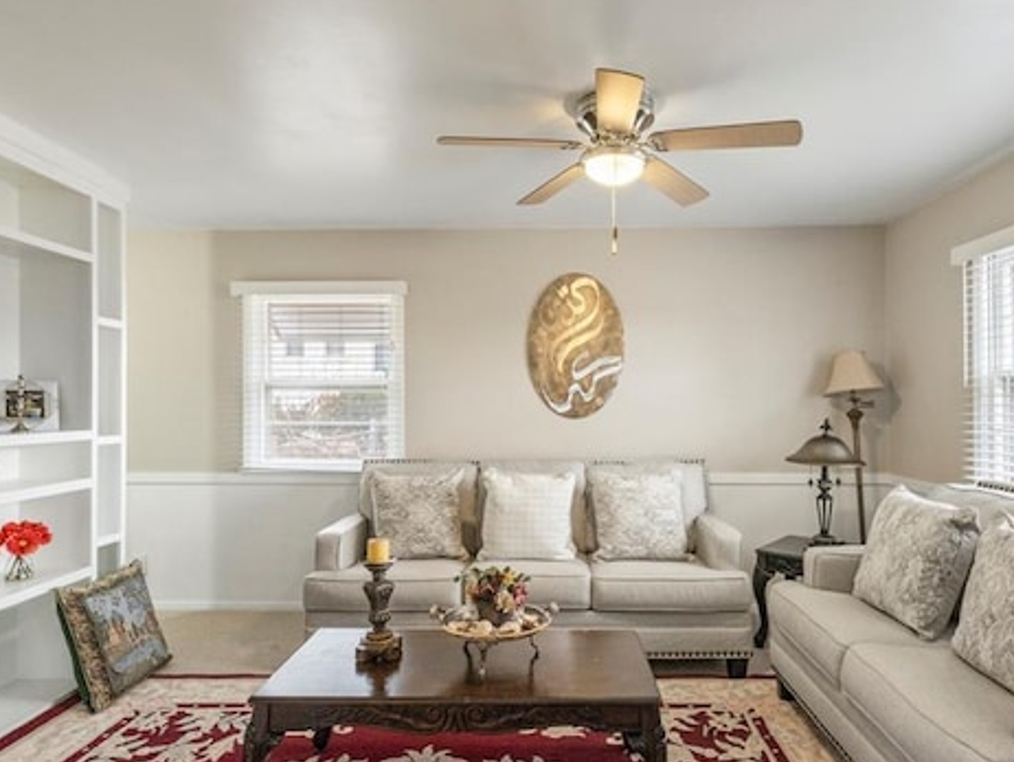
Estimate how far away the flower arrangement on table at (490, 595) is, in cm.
241.4
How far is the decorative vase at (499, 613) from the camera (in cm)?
239.3
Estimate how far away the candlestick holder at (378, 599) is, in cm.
240.8
